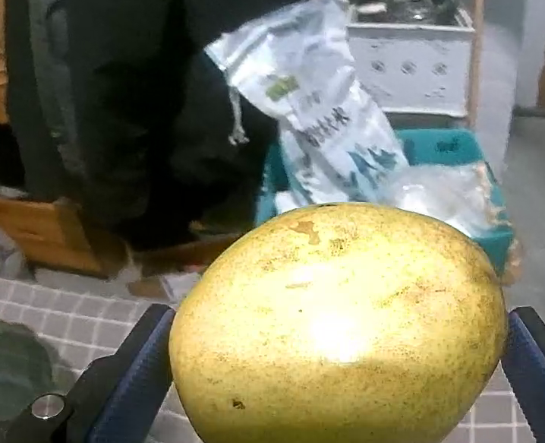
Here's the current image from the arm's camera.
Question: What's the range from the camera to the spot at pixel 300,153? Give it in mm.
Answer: 644 millimeters

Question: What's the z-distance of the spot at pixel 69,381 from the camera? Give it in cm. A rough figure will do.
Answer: 46 centimeters

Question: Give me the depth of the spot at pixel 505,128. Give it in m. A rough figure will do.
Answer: 1.12 meters

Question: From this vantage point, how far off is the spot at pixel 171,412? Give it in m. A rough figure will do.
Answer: 0.41 meters

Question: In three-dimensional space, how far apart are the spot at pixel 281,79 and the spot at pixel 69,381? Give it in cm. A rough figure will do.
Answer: 45 centimeters

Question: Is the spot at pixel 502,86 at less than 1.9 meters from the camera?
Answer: yes

